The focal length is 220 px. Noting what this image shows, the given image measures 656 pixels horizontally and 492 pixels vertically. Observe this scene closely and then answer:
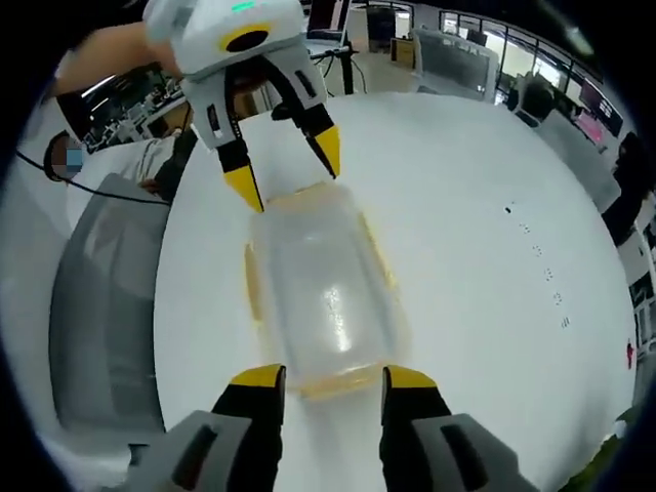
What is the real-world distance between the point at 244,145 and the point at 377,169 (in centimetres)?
23.2

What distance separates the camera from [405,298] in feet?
0.734

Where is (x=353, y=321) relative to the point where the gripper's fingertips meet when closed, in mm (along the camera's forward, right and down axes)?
(92, 14, 8)

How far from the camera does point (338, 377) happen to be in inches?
7.67

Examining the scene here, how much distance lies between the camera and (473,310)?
0.207m

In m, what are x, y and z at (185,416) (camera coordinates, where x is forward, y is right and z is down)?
(0.175, -0.185, 0.200)

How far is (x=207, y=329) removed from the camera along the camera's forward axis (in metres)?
0.228

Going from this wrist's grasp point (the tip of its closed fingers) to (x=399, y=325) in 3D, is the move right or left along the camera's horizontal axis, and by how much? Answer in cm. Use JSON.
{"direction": "right", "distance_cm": 6.3}

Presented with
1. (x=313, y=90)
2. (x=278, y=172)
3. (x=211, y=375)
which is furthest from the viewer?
(x=278, y=172)

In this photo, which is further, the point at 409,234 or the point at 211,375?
the point at 409,234

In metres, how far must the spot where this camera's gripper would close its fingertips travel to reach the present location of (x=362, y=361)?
0.088

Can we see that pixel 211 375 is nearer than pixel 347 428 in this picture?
No

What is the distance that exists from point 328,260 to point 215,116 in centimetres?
19.3

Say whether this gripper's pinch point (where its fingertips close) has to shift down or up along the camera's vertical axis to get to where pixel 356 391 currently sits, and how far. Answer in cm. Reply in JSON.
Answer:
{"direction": "down", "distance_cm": 7.4}

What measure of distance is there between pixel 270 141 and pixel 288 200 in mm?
195

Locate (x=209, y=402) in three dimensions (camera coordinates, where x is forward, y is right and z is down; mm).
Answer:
(187, -142, 167)

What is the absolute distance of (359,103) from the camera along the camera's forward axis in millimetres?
450

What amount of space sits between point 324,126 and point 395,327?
203 mm

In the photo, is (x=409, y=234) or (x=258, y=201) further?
(x=409, y=234)

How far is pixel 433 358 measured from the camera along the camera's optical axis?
19.1 cm

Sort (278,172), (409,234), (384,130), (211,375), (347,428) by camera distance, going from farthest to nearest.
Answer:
(384,130) > (278,172) > (409,234) > (211,375) > (347,428)

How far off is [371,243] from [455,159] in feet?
0.855

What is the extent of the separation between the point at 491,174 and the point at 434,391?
0.413 meters

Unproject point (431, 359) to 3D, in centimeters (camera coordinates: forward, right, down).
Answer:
(19.1, 10.7, 10.2)

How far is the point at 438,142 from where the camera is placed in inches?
13.65

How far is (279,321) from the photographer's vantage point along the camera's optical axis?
227 millimetres

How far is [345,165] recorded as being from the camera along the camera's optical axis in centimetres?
32.8
